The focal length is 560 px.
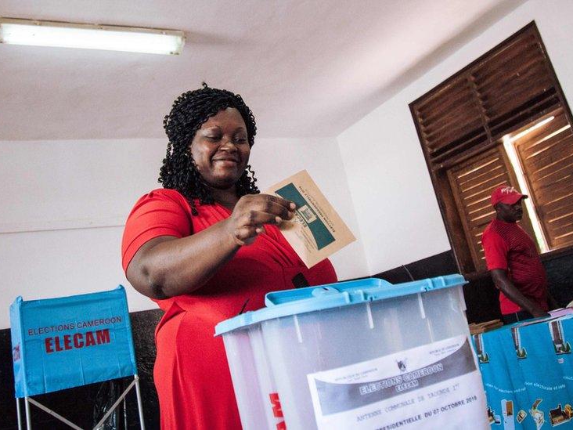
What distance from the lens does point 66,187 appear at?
15.9 ft

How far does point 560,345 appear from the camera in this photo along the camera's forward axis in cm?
245

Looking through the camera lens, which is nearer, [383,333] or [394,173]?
[383,333]

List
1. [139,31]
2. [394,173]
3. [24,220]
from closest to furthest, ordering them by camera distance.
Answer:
[139,31] → [24,220] → [394,173]

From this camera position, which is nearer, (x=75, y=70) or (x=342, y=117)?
(x=75, y=70)

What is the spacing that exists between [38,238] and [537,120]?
13.3 feet

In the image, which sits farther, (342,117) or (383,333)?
(342,117)

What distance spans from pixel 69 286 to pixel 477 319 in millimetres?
3413

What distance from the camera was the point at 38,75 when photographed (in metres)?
4.01

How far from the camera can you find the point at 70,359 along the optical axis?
358 centimetres

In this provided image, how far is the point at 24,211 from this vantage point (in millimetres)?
4638

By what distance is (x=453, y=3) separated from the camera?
4068 millimetres

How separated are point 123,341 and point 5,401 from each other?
1028 millimetres

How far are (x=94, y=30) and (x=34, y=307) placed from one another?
1.78 m

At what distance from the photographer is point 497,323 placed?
3289mm

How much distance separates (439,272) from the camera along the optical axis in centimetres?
510

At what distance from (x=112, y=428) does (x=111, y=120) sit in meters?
2.49

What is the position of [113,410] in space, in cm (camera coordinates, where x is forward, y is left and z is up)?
(373, 114, -129)

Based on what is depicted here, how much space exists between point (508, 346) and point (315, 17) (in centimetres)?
256

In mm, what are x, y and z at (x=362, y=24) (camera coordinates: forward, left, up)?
(4163, -575, 1430)

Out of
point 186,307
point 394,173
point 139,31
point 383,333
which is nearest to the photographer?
point 383,333

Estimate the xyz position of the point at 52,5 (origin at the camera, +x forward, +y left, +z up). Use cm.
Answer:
(334, 138, 123)

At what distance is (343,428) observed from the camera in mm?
740
